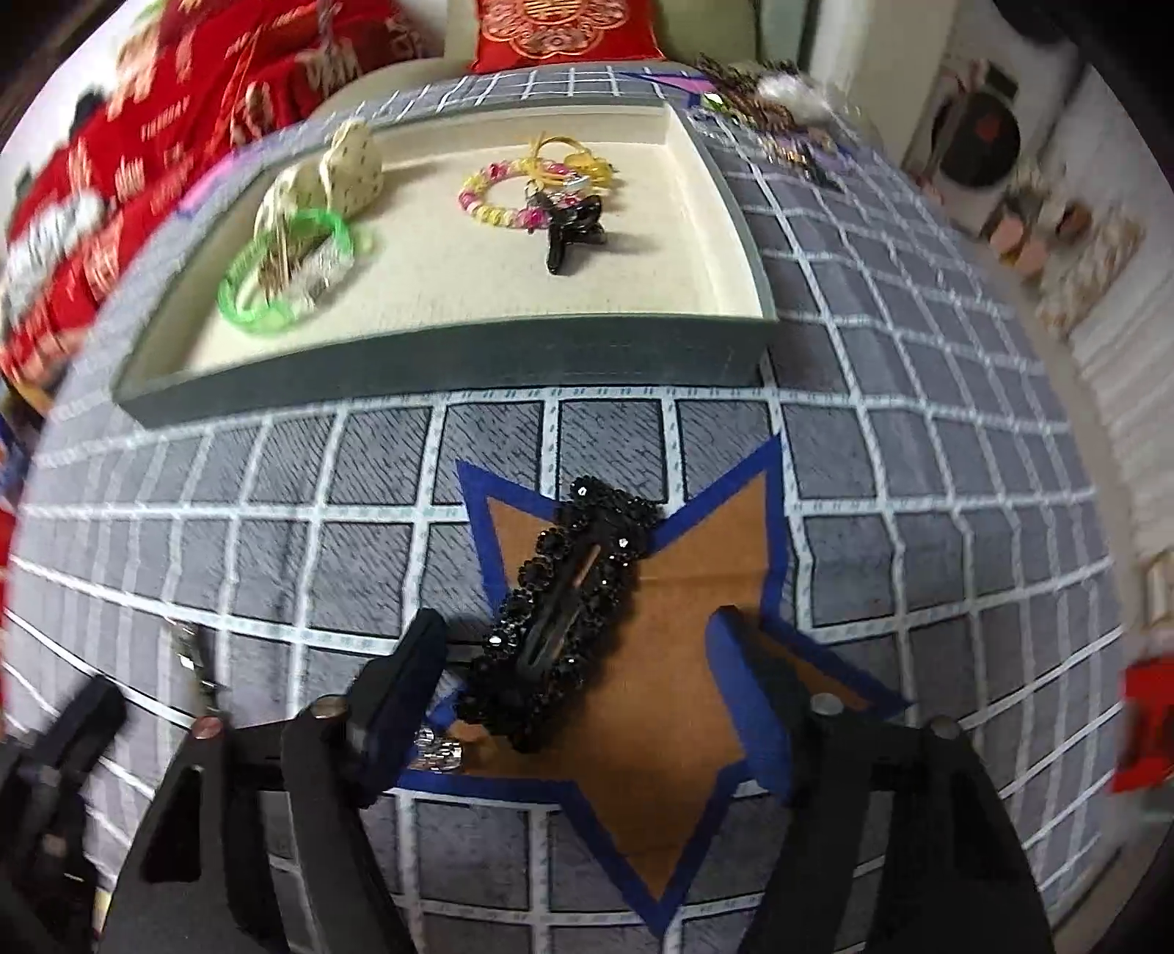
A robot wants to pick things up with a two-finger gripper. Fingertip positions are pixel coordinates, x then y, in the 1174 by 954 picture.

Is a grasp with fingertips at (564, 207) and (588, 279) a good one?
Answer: No

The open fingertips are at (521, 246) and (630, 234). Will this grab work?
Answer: Yes

